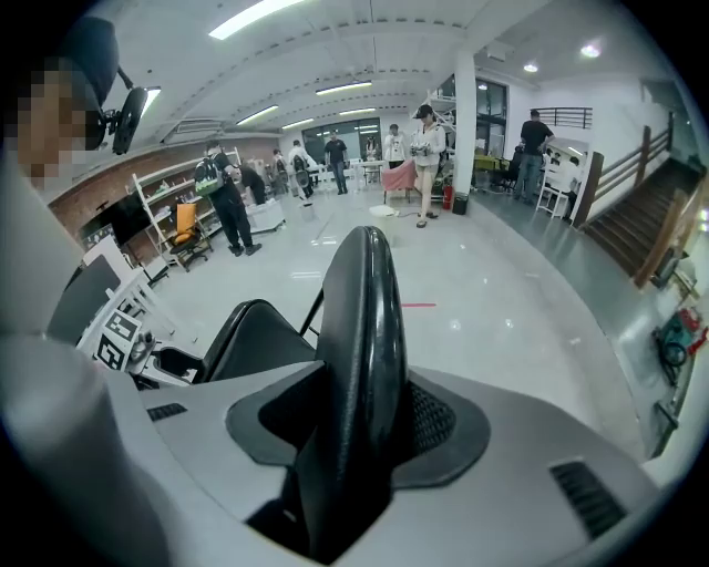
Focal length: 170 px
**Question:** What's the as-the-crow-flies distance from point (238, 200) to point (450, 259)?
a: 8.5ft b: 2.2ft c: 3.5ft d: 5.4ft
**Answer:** a: 8.5ft

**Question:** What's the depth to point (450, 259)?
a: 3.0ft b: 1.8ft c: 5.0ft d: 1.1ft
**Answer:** c: 5.0ft

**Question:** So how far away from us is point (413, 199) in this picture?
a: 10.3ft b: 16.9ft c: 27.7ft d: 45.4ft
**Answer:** a: 10.3ft

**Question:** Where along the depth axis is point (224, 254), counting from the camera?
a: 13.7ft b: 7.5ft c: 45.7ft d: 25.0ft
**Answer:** b: 7.5ft

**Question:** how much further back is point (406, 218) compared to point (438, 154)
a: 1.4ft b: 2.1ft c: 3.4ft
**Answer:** b: 2.1ft

